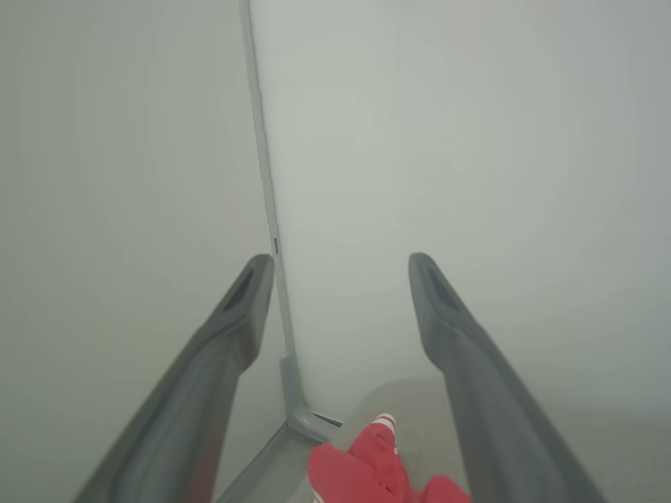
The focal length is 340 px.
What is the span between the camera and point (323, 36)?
59.1cm

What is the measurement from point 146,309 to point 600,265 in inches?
26.78

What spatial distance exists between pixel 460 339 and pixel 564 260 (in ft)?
1.735

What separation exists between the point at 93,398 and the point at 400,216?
0.537 meters

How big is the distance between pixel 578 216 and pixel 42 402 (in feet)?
2.450

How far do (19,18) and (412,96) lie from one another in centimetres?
51.0

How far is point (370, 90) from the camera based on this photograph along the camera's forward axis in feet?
1.892

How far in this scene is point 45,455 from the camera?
0.428 m

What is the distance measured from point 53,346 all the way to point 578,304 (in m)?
0.722

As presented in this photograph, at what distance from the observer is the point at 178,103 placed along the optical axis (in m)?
0.545

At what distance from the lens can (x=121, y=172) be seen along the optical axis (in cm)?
48.2

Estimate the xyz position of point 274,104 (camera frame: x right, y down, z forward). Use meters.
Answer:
(-0.121, -0.296, 0.683)

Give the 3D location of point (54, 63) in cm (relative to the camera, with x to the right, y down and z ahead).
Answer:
(-33.4, -22.3, 40.0)

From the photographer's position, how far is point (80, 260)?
451 mm

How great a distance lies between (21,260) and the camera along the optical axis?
0.395 meters

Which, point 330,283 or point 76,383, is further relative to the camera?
point 330,283

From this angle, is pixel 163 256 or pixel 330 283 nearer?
pixel 163 256

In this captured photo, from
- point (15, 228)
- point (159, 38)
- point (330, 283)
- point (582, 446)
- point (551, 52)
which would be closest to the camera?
point (582, 446)

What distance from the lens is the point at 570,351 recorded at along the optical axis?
523 millimetres

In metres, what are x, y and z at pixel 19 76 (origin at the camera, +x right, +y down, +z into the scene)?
(-0.351, -0.195, 0.373)

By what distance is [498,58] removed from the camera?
1.537 feet

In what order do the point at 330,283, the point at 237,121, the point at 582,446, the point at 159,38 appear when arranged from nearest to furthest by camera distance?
the point at 582,446, the point at 159,38, the point at 237,121, the point at 330,283

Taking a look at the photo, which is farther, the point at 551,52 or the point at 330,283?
the point at 330,283
